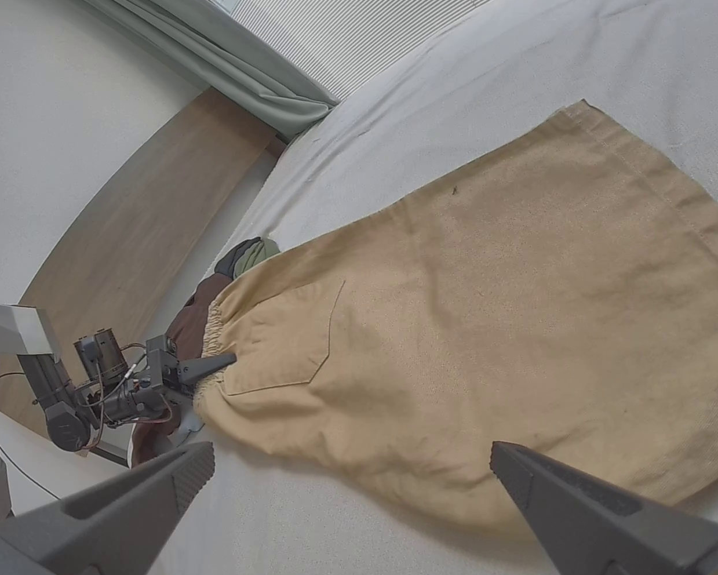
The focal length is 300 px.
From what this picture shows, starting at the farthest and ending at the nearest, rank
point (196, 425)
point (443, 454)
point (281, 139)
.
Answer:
1. point (281, 139)
2. point (196, 425)
3. point (443, 454)

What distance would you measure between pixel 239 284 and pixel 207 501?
263 millimetres

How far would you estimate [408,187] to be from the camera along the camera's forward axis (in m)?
0.333

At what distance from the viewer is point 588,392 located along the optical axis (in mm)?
113

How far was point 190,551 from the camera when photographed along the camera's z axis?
9.35 inches

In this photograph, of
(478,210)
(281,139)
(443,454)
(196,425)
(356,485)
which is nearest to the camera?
(443,454)

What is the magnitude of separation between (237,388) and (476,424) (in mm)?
235

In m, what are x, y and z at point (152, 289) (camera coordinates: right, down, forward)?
(-0.673, 0.003, 0.854)

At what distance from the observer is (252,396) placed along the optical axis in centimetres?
26.5

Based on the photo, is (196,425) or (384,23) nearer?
(196,425)

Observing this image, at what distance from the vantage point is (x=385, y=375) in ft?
0.644

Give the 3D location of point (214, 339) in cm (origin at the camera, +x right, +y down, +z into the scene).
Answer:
(-18.8, 6.7, 36.1)

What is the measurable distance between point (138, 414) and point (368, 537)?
0.321m

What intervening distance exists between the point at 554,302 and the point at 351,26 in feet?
4.319

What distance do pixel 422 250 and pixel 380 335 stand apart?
0.263 feet

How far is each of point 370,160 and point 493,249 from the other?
33.6cm

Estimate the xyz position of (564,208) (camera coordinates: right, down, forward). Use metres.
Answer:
(0.134, -0.052, 0.171)

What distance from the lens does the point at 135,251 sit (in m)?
0.840

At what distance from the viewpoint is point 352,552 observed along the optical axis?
0.470 ft

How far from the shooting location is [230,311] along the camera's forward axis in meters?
0.367

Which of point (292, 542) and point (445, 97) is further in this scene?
point (445, 97)

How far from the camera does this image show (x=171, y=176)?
3.180 feet

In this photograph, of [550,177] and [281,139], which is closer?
[550,177]
